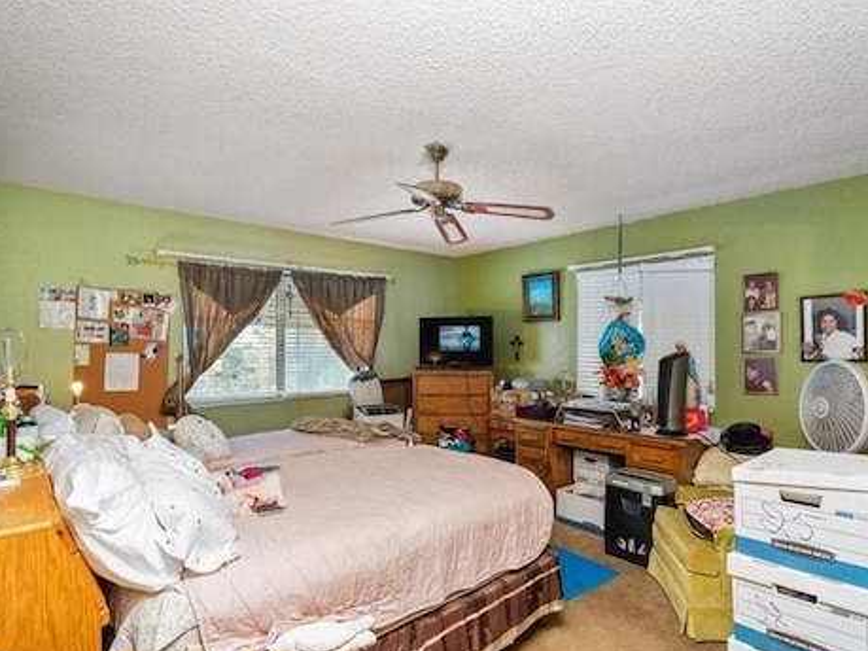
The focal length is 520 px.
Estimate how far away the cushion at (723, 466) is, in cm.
330.7
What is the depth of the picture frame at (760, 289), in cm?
353.1
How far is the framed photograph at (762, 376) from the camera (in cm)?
353.9
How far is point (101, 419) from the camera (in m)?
2.717
